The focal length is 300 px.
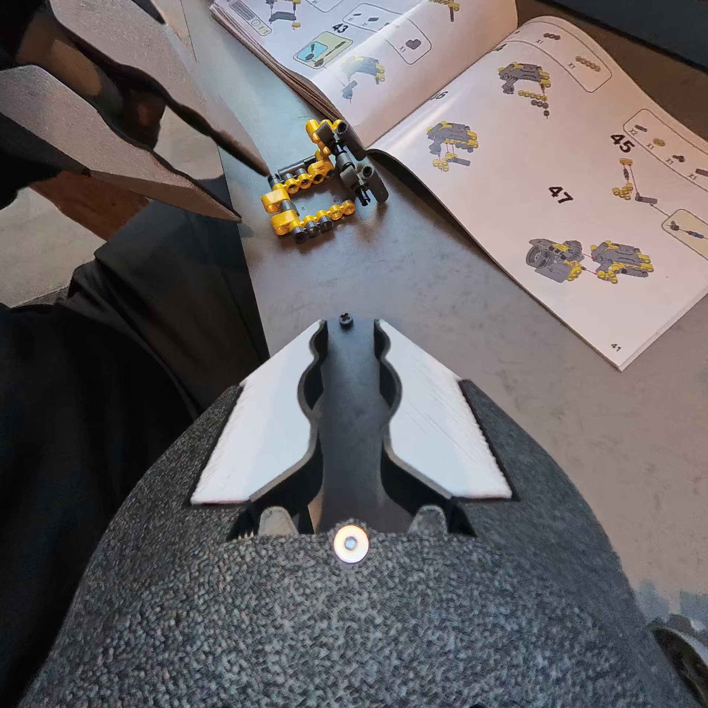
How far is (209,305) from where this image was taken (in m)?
0.269

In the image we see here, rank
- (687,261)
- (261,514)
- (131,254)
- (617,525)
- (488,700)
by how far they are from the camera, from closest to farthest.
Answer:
(488,700) → (261,514) → (617,525) → (687,261) → (131,254)

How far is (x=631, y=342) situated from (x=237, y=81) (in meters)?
0.292

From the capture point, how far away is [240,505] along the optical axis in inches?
2.43

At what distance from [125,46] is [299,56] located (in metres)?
0.117

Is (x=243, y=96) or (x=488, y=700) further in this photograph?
(x=243, y=96)

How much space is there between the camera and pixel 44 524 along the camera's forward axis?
14.7cm

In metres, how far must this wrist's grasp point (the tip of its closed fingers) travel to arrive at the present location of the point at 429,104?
0.143

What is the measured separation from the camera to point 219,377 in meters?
0.257

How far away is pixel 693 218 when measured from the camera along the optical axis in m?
0.149

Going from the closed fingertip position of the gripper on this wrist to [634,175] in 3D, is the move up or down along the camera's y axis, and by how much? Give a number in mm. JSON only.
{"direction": "up", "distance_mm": 80}

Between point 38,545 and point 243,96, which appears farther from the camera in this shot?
point 243,96

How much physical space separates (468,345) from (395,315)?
0.040m

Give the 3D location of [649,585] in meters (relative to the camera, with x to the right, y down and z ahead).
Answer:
(0.118, 0.092, 0.119)

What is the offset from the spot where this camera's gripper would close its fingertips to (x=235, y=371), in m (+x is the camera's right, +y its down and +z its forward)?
(-0.104, 0.030, 0.110)

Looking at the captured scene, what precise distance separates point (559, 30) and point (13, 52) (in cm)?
26.9

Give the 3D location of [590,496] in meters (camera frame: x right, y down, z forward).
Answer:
(0.102, 0.061, 0.128)

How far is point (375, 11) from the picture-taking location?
0.622 feet

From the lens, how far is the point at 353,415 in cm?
14.8

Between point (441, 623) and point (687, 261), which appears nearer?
point (441, 623)

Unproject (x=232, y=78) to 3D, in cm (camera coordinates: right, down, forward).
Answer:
(-8.7, -19.7, 21.2)

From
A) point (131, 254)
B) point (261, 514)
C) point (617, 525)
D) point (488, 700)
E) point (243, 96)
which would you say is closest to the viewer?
point (488, 700)

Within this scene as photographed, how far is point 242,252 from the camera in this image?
0.914 feet

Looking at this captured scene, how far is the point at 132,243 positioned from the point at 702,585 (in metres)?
0.434

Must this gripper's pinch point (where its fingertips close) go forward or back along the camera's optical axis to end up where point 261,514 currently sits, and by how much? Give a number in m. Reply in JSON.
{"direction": "back", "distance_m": 0.089}

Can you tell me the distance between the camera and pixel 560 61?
0.163 meters

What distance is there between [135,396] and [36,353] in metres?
0.059
